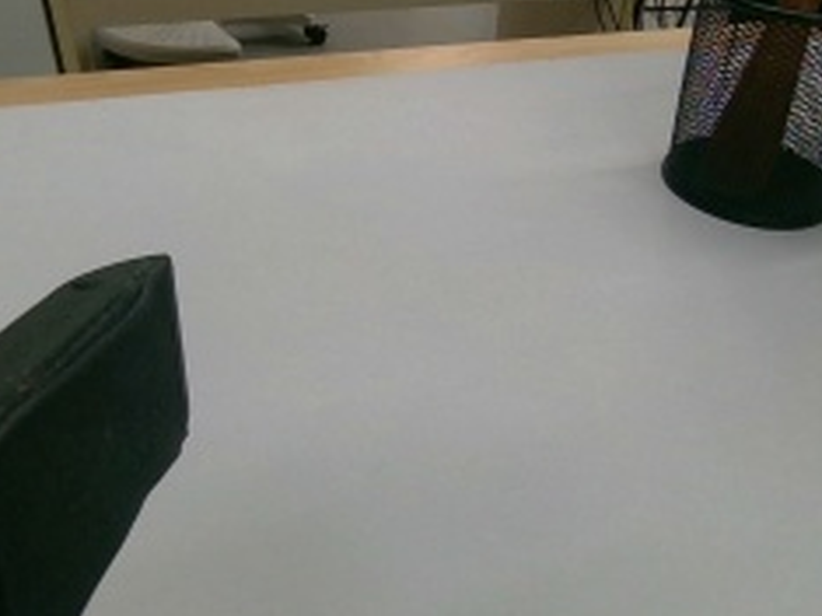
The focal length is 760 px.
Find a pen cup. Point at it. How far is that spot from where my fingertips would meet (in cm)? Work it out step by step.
Where the fingertips would meet: pixel (521, 281), depth ~ 11.2 cm
Pen cup: pixel (781, 71), depth ~ 30.5 cm
Ahead = object depth - fingertip depth = 30.5 - 11.2 = 19.3 cm
Right of the fingertips ~ 12.4 cm
Down from the fingertips ~ -7.3 cm
Total distance = sqrt(ahead**2 + right**2 + down**2) = sqrt(19.3**2 + 12.4**2 + (-7.3)**2) = 24.1 cm
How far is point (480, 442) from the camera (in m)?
0.224
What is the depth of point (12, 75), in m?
1.290
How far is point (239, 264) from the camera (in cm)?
29.0
